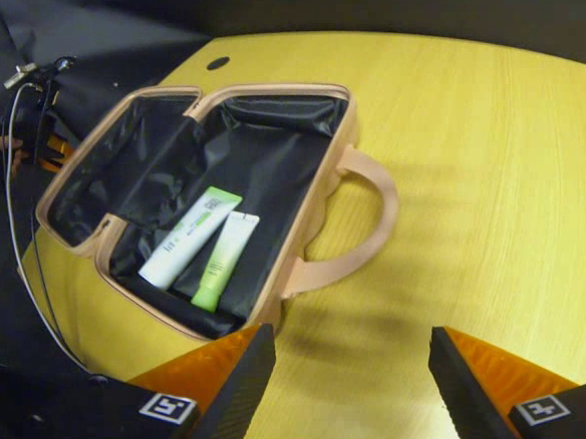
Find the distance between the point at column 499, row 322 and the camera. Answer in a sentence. The point at column 499, row 322 has a depth from the camera of 225mm.
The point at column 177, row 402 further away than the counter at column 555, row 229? No
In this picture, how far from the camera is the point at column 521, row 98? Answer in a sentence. From the look of it, the point at column 521, row 98 is 328mm from the camera.
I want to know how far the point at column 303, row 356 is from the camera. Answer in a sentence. The point at column 303, row 356 lies at roughly 268mm from the camera.
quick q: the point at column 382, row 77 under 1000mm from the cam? Yes
